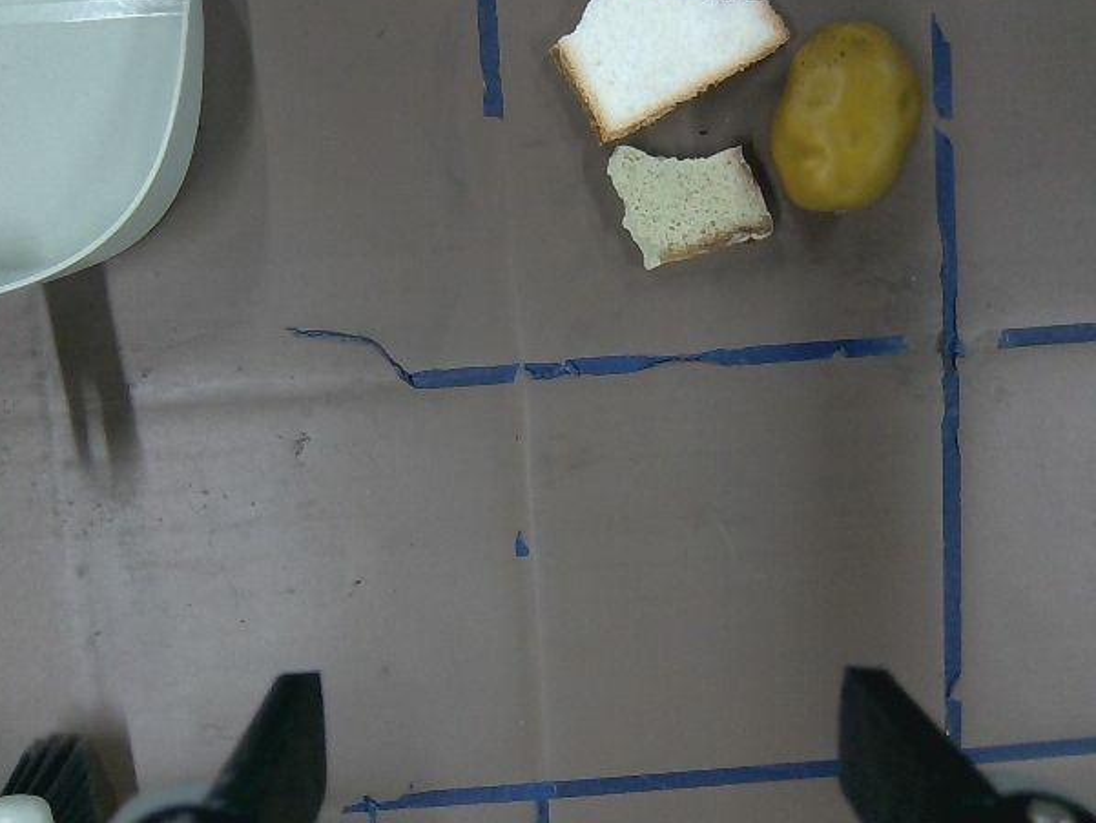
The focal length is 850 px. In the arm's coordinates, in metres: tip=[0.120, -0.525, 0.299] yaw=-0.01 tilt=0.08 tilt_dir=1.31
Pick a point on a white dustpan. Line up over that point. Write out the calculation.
White dustpan: at (64, 73)
Where the gripper would land: (530, 471)
Error right in the image ~ -0.236 m
Error up in the image ~ 0.215 m
Image right, in the arm's axes = (cos(yaw), sin(yaw)) = (cos(-0.01), sin(-0.01)) = (1.000, -0.010)
Image up, in the arm's axes = (-sin(yaw), cos(yaw)) = (0.010, 1.000)
Move = error right * image right + error up * image up = -0.236 * (1.000, -0.010) + 0.215 * (0.010, 1.000) = (-0.234, 0.217) m
New position = tip + move = (0.120, -0.525) + (-0.234, 0.217) = (-0.114, -0.308) m
Distance to move = sqrt((-0.234)**2 + 0.217**2) = 0.319 m
Lined up before the move (within 0.02 m)? 0.319 >= 0.02, so no
